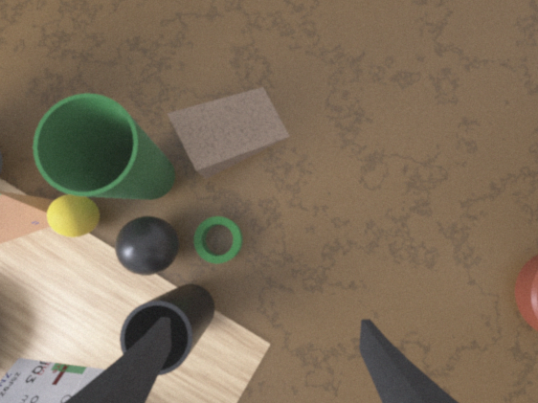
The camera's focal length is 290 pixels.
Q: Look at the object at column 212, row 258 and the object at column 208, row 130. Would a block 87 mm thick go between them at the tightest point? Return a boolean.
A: false
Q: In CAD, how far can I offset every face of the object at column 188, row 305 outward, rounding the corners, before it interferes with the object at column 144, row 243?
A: 20 mm
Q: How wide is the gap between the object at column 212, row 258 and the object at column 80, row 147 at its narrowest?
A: 51 mm
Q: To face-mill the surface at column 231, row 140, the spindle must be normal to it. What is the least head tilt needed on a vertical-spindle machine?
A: 21 deg
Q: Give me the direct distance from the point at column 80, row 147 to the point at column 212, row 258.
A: 149 mm
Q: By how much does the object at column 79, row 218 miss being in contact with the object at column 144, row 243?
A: 33 mm
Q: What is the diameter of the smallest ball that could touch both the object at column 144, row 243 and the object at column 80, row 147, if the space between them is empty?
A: 17 mm
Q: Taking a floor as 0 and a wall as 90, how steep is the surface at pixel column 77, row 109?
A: 84 deg
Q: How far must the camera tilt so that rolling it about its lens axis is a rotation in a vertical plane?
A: 83 deg
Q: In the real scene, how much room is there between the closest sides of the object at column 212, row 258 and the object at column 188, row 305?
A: 28 mm
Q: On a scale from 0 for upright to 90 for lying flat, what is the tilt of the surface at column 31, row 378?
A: 39 deg
